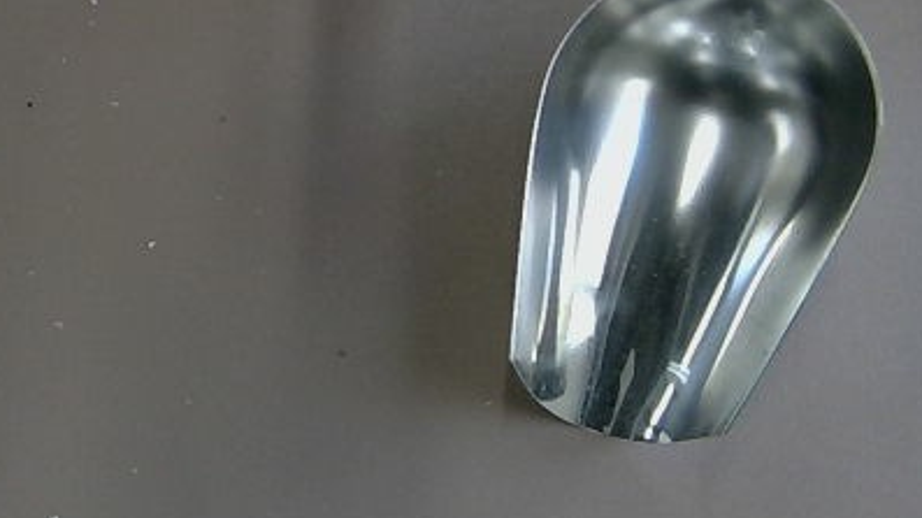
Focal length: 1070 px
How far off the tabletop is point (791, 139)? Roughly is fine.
3 centimeters.

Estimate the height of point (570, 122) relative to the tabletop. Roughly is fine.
3 centimeters.

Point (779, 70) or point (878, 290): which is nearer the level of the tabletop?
Point (878, 290).

